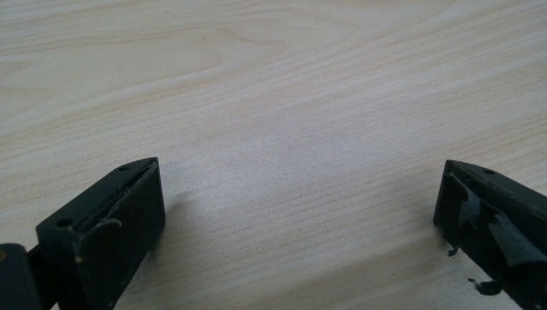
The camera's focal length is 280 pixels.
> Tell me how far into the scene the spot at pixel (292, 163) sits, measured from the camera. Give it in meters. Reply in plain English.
The camera sees the spot at pixel (292, 163) at a depth of 0.107 m.
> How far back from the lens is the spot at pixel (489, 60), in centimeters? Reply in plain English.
The camera sees the spot at pixel (489, 60) at a depth of 12.8 cm.
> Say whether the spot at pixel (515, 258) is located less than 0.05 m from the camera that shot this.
nope
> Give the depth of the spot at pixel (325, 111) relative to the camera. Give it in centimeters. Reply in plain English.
Measured from the camera, the spot at pixel (325, 111) is 11.7 cm away.
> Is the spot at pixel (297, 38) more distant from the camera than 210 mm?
nope
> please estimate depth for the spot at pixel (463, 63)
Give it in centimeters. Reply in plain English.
The spot at pixel (463, 63) sits 12.7 cm from the camera.
